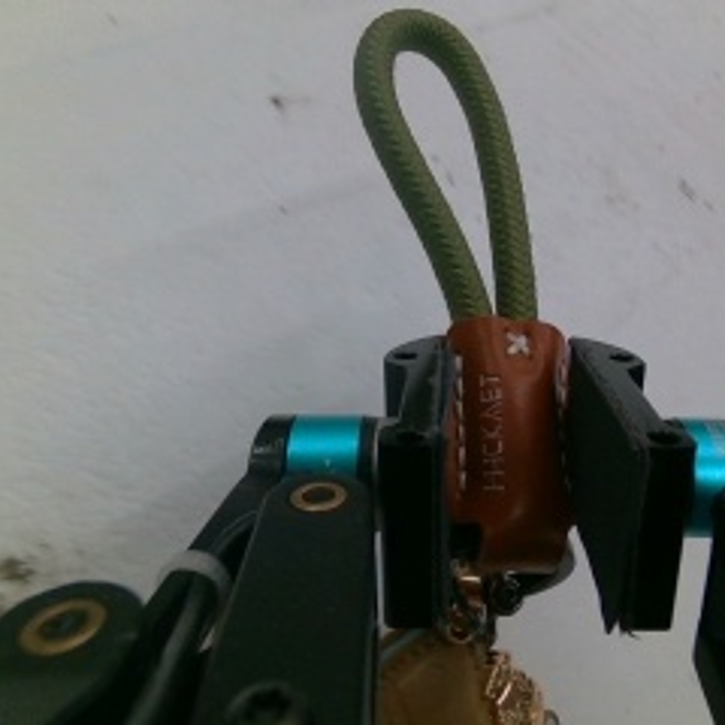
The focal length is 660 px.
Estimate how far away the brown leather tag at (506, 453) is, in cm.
9.5
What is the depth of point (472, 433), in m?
0.094
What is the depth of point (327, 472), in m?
0.075
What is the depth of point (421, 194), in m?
0.104
